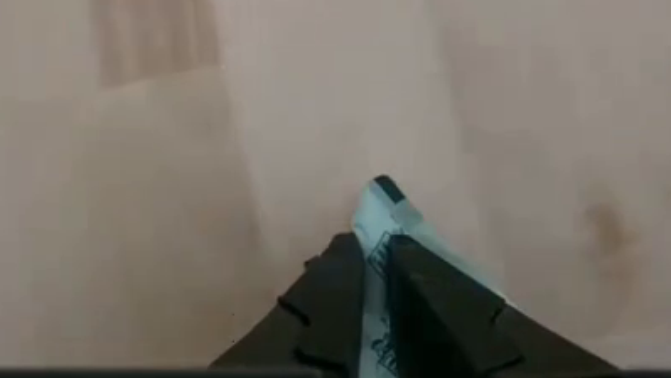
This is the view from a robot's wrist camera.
| real distance pixel column 444, row 0 to pixel column 530, row 232 (millimeters) | 54 |
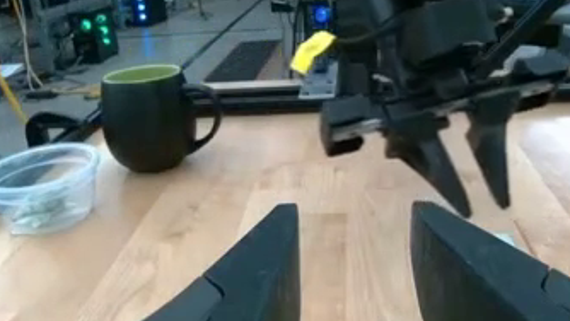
| real distance pixel column 77, row 43 to pixel column 516, row 139 (millimeters) | 4213 |
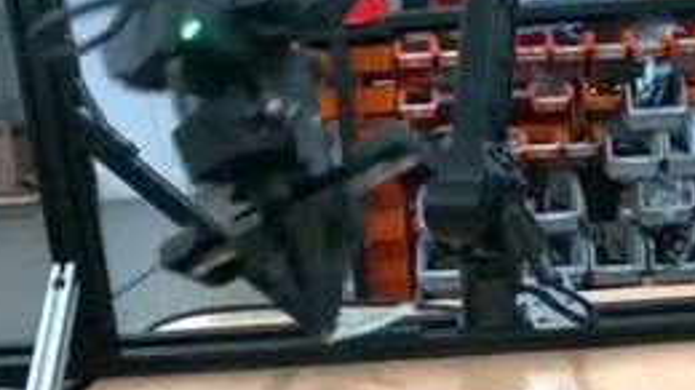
| real distance pixel column 685, row 265 to pixel column 6, row 209 (millimeters) | 4169 |
